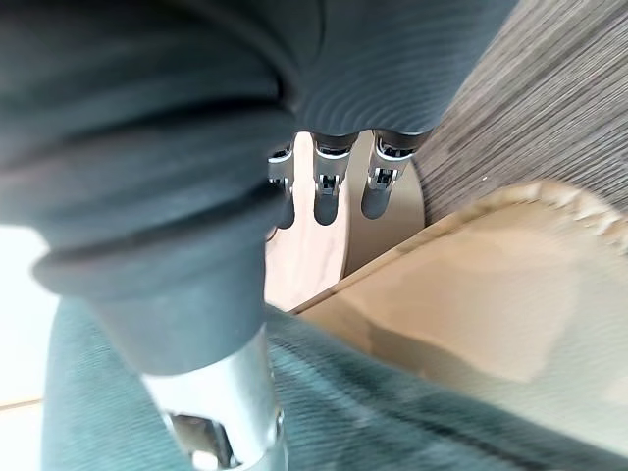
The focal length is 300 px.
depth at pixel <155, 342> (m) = 0.066
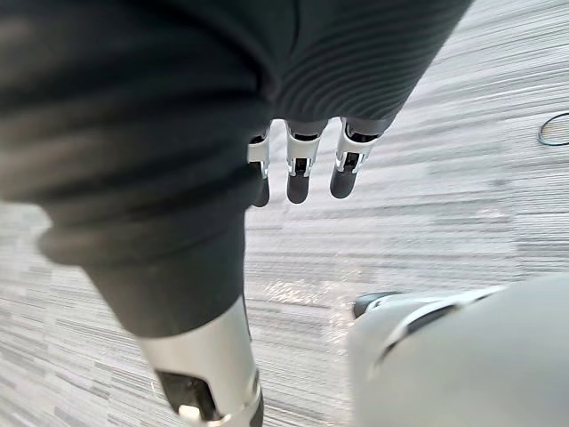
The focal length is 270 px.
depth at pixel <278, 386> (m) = 0.563
